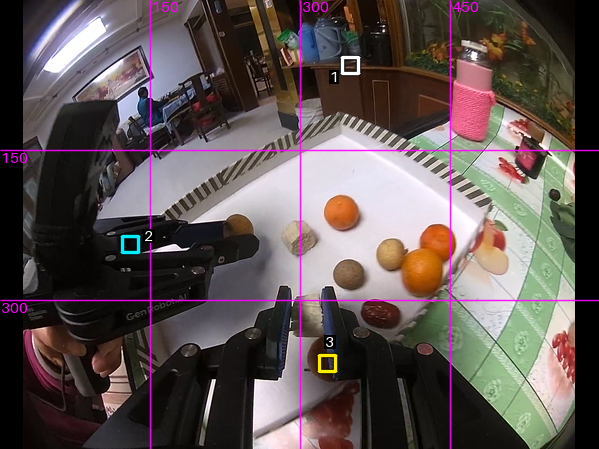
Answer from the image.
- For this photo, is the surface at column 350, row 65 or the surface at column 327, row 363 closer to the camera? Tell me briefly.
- Looks like the surface at column 327, row 363.
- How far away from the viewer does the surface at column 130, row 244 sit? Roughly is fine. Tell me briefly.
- Close to 0.12 meters.
